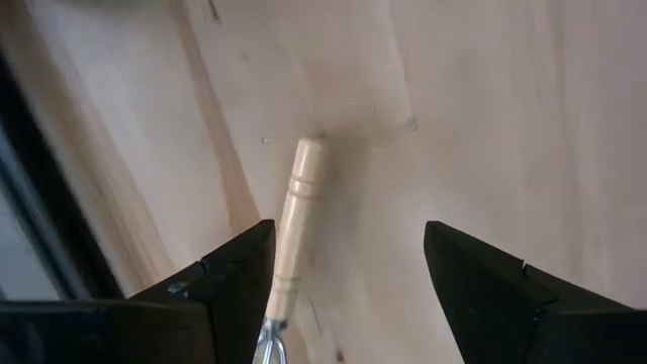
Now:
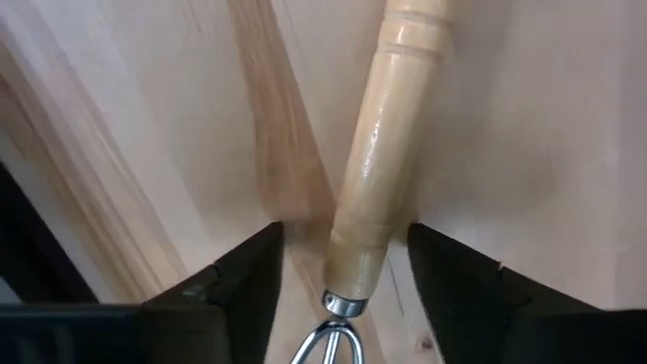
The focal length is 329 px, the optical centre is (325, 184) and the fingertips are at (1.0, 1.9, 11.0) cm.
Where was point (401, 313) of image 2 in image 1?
[320, 333]
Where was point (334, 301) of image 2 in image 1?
[267, 321]
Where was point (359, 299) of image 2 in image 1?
[282, 321]
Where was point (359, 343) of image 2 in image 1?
[284, 351]
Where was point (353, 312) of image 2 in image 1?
[279, 329]
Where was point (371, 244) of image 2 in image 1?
[287, 287]
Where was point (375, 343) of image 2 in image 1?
[304, 352]
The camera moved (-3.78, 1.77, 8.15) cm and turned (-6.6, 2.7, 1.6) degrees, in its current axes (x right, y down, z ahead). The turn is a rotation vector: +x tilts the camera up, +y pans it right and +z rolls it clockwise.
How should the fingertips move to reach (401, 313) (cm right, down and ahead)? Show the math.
Same point in image 1: (320, 333)
Lens distortion: small
Without the rotation = (320, 333) rotated by (6.6, -2.7, -1.6) degrees = (308, 290)
Parallax in x = 308 - 401 = -93 px
Pixels from centre = 308 - 325 = -17 px
Depth = (focal length · move right - pixels from centre · move ahead) / parallax = (329 · (-3.78) - (-17) · 8.15) / (-93) = (-1243.62 - (-138.55)) / (-93) = -1105.07 / (-93) = 11.9 cm
Right of the camera = (x - centre x) · depth / focal length = (401 - 325) · 11.9 / 329 = 2.7 cm
Down from the camera = (y - centre y) · depth / focal length = (313 - 184) · 11.9 / 329 = 4.7 cm
From the fingertips = (right, down, depth) - fingertips = (2.7, 4.7, 11.9) - (1.0, 1.9, 11.0) = (1.7, 2.8, 0.9) cm
Between the fingers? no
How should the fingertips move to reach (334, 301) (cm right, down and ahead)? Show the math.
Same point in image 1: (267, 321)
Lens distortion: small
Without the rotation = (267, 321) rotated by (6.6, -2.7, -1.6) degrees = (257, 281)
Parallax in x = 257 - 334 = -77 px
Pixels from centre = 257 - 325 = -68 px
Depth = (focal length · move right - pixels from centre · move ahead) / parallax = (329 · (-3.78) - (-68) · 8.15) / (-77) = (-1243.62 - (-554.2)) / (-77) = -689.42 / (-77) = 9.0 cm
Right of the camera = (x - centre x) · depth / focal length = (334 - 325) · 9.0 / 329 = 0.2 cm
Down from the camera = (y - centre y) · depth / focal length = (301 - 184) · 9.0 / 329 = 3.2 cm
From the fingertips = (right, down, depth) - fingertips = (0.2, 3.2, 9.0) - (1.0, 1.9, 11.0) = (-0.8, 1.3, -2.0) cm
Between the fingers? yes
